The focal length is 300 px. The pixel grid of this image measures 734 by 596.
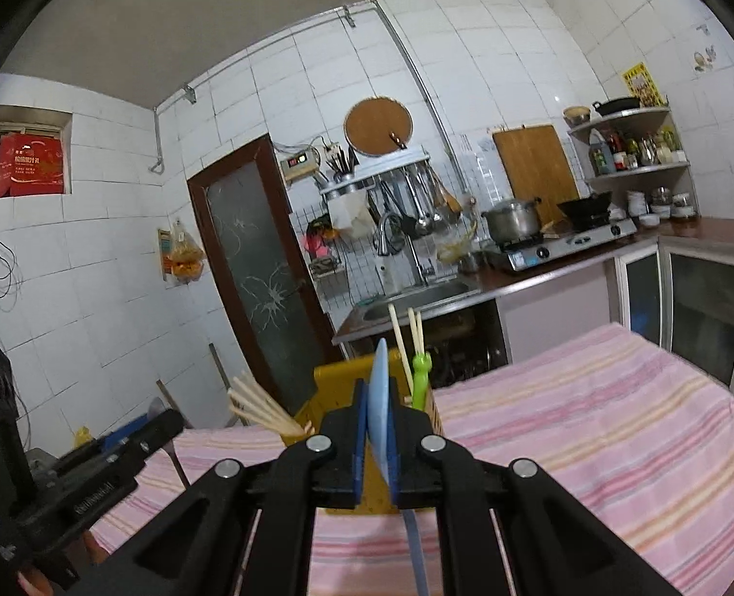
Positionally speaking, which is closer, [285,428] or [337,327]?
[285,428]

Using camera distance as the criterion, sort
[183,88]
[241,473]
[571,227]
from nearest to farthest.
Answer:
[241,473], [571,227], [183,88]

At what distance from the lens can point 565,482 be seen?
0.202 metres

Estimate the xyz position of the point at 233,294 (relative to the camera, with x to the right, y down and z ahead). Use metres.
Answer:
(-0.837, -0.024, 1.749)

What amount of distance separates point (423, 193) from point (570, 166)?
3.118 feet

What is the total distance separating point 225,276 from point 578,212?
198.3 cm

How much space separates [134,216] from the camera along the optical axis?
4.489 ft

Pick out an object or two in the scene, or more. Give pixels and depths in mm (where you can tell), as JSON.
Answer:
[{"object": "green utensil", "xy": [419, 378], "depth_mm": 278}, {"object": "light blue spoon", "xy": [380, 402]}]

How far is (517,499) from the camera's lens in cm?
5.2

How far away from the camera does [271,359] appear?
1820 millimetres

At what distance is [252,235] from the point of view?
1.664m

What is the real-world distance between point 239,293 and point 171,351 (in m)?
0.565

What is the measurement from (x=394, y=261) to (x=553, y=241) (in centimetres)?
79.9

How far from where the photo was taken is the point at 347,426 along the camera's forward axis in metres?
0.085

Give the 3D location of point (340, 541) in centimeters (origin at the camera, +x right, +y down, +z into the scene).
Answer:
(-3.0, 25.7, 23.7)

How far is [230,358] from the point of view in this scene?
183.7 centimetres

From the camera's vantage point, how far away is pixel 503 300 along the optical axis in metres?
0.998

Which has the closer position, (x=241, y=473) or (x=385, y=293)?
(x=241, y=473)
